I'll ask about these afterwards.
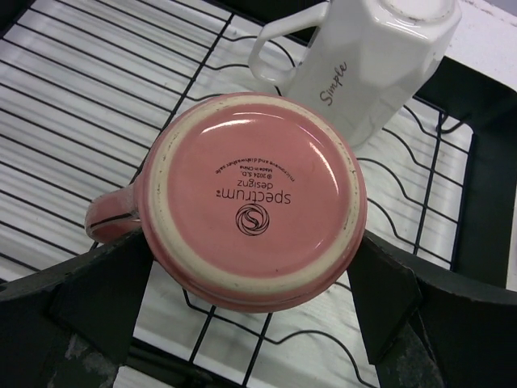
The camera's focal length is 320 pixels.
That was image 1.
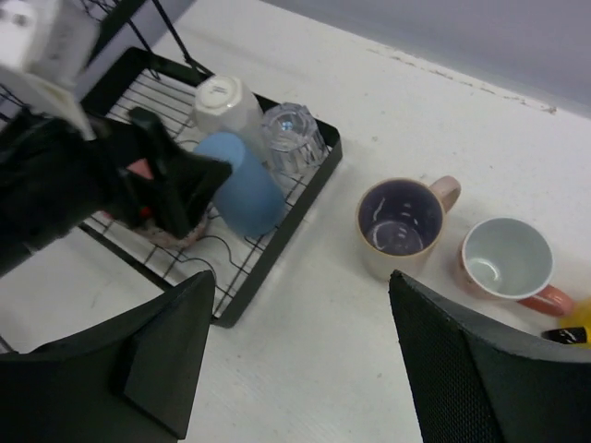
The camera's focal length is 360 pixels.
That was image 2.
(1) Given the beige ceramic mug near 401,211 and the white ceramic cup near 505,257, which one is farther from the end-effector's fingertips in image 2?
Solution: the white ceramic cup
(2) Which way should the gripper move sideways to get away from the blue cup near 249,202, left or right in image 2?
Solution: right
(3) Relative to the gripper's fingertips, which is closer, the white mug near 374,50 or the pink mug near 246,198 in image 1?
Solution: the pink mug
